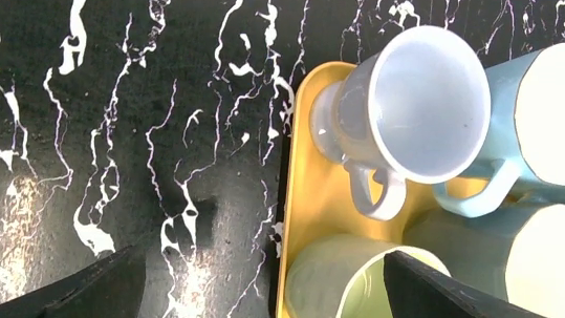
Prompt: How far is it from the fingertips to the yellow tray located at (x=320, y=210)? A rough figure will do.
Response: Around 17 centimeters

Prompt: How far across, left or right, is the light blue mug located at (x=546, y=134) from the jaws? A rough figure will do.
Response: 16 centimeters right

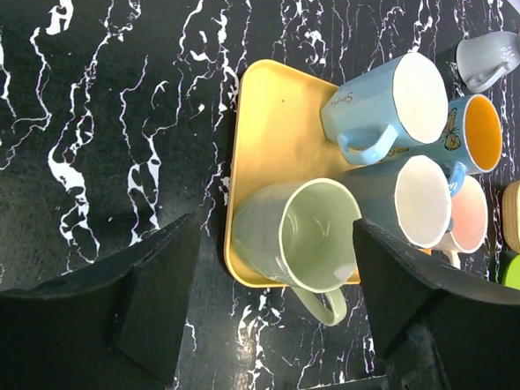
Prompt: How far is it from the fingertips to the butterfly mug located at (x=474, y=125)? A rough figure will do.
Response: Around 34 centimeters

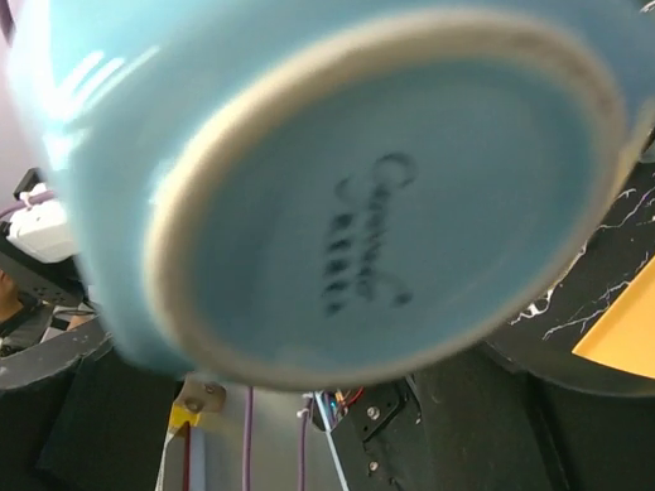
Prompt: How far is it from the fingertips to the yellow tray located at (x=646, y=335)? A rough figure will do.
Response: Around 36 centimeters

